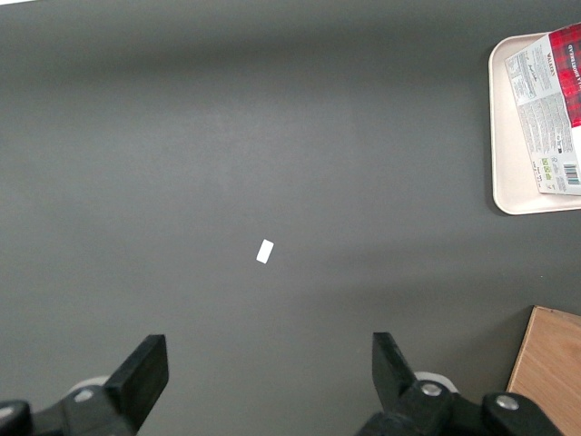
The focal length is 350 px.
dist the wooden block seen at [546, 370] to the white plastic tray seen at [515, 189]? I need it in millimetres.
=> Looks like 270 millimetres.
